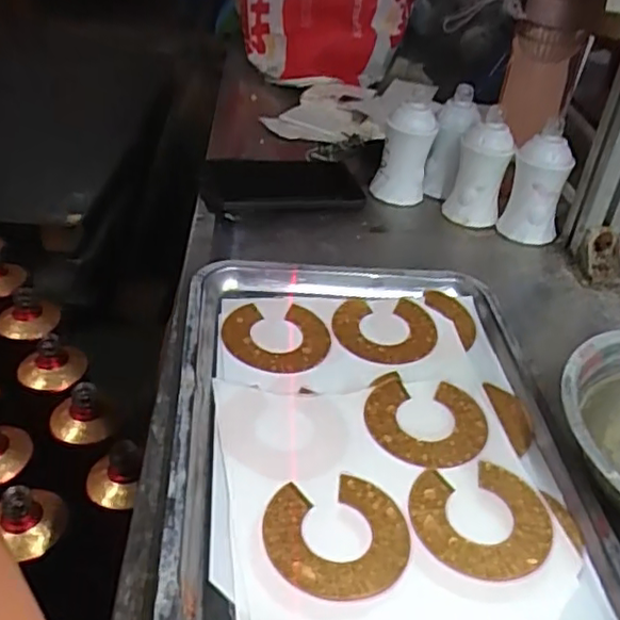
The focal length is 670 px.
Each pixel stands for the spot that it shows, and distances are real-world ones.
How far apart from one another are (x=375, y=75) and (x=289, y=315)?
0.620 meters

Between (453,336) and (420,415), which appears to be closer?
(420,415)

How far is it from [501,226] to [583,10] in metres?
0.226

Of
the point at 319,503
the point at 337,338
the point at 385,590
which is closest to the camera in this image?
the point at 385,590

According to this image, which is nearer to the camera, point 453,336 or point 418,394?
point 418,394

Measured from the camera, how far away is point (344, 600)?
1.182 ft

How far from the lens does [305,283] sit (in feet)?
1.901

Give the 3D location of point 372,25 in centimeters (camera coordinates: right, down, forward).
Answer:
(9.4, -42.8, 100.8)

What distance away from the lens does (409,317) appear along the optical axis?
57.1cm

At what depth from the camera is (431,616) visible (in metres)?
0.355

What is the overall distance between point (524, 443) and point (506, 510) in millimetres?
59

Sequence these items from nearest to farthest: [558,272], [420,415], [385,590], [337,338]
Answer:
[385,590] → [420,415] → [337,338] → [558,272]

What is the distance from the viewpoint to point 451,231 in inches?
28.23

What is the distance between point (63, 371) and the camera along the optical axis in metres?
0.760

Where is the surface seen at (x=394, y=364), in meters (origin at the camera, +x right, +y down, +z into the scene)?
(0.065, 0.042, 0.522)

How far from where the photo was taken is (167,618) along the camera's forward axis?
327mm

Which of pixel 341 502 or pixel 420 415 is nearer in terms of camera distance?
pixel 341 502

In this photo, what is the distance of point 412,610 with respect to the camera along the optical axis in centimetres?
35.6

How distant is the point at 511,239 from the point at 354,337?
0.840ft

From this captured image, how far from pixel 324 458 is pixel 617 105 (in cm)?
43.2

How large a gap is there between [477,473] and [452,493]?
2.8 cm

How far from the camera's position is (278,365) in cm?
50.3

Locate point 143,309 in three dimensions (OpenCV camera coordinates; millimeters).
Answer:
(-362, -1, 1458)
